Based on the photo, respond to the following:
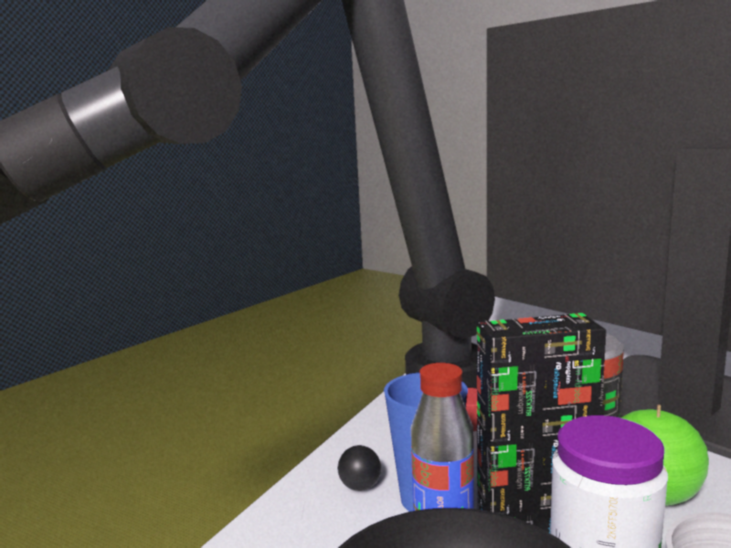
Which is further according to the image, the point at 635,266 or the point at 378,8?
the point at 635,266

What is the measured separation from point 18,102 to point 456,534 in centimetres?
257.2

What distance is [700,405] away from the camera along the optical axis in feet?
2.107

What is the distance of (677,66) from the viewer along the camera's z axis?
0.617 metres

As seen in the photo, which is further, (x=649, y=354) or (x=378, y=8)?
(x=649, y=354)

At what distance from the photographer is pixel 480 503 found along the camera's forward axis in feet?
1.659

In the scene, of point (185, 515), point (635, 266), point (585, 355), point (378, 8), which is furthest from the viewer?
point (185, 515)

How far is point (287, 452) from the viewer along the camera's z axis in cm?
193.3

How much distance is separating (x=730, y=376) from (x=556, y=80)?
400 mm

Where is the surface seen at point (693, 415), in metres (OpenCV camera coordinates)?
(0.339, 0.146, 0.641)

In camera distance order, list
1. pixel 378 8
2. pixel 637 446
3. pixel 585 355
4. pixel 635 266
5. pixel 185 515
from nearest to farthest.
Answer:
pixel 637 446, pixel 585 355, pixel 378 8, pixel 635 266, pixel 185 515

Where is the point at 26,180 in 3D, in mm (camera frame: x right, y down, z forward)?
(-239, -66, 436)

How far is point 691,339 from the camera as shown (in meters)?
0.636

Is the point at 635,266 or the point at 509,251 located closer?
the point at 635,266

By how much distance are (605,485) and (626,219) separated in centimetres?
39.4

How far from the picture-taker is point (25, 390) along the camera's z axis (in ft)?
8.156

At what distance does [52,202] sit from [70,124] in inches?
94.02

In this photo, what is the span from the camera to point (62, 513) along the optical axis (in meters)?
1.684

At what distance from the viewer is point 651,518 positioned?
1.236 ft

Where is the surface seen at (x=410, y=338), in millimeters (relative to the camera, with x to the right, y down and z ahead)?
(207, 295, 2839)

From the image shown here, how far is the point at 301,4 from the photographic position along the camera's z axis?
52.1 cm

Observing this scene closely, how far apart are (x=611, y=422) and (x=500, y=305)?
640 mm

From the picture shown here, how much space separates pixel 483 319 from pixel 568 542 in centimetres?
35.5
